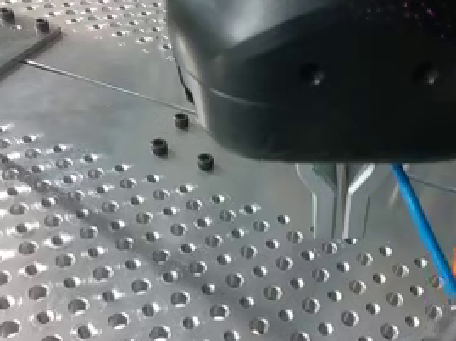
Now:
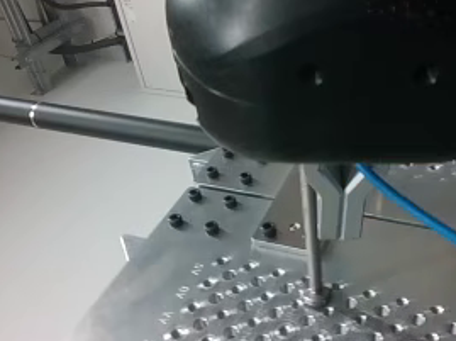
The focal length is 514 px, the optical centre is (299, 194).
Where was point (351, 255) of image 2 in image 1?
[5, 97]
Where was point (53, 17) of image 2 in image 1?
out of view
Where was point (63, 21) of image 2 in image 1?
out of view
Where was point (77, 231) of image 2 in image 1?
out of view
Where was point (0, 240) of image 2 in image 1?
out of view
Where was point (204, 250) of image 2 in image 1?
out of view
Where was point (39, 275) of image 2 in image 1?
out of view
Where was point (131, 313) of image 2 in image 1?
out of view
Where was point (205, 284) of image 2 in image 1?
out of view
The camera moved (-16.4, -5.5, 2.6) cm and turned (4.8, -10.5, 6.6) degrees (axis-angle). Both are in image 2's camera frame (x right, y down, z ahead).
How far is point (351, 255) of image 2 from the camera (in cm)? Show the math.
In image 1: (5, 97)
Lens distortion: small
Corrected for the turn = (5, 97) rotated by (-4.8, 10.5, -6.6) degrees = (115, 173)
Shift in x = 115 - 351 = -236 px
Pixels from centre = 115 - 299 = -184 px
Depth = (focal length * move right - pixels from centre * move ahead) / shift = (514 * (-16.4) - (-184) * 2.6) / (-236) = (-8429.6 - (-478.4)) / (-236) = -7951.2 / (-236) = 33.7 cm
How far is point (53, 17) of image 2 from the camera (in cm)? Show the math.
In image 1: out of view, so can't triangulate
Depth by eye: about 208.1 cm
